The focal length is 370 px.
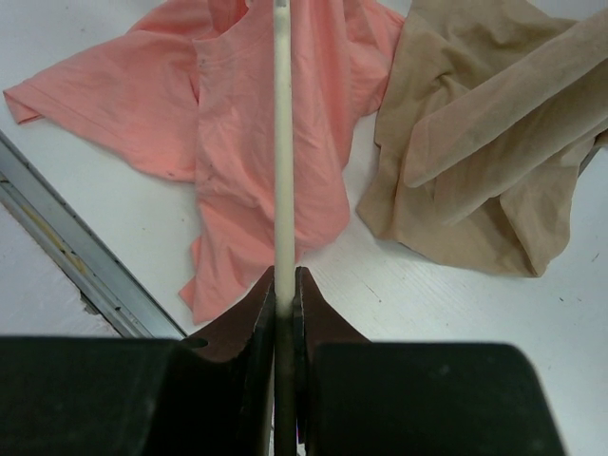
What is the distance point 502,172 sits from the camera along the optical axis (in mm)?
239

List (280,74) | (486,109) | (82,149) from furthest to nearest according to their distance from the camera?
(82,149)
(486,109)
(280,74)

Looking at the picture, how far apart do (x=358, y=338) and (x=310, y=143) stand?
248mm

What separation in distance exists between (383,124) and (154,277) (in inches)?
11.53

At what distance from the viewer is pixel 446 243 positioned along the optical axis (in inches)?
15.48

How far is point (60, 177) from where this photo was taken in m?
0.367

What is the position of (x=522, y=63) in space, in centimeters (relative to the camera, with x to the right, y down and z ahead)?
(11.7, -9.1, 19.7)

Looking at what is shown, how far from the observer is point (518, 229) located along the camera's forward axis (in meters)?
0.362

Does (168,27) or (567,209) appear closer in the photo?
(567,209)

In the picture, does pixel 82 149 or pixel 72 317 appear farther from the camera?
pixel 82 149

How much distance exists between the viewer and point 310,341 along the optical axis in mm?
76

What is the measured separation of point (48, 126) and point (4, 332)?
20.4 cm

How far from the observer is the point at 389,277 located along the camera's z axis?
382 millimetres

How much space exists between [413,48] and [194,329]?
378mm

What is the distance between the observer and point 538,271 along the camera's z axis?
1.208 ft

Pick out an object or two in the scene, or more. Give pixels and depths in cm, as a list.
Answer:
- t-shirt (237, 114): 35.2 cm

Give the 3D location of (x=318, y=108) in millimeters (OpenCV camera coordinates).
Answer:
(12, -106, 316)

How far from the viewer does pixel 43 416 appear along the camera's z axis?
1.15 inches
